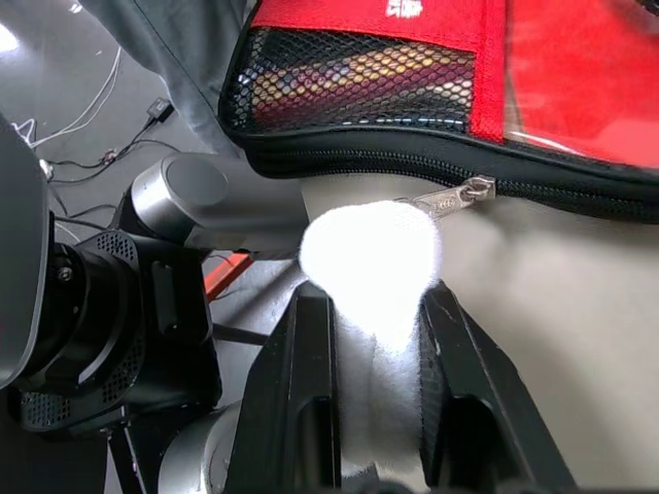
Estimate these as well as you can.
How far is the case at (360, 154) from me, looking through this camera? Roughly is fine. It may not be in the frame, in which case answer missing. 0.16 metres
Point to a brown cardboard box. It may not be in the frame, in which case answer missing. missing
I'm trying to figure out if the spot at (381, 275) or the spot at (127, 223) is closer to the camera. Which? the spot at (381, 275)
The spot at (327, 187) or the spot at (472, 357), which one's closer? the spot at (472, 357)
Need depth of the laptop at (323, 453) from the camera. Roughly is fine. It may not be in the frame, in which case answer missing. missing
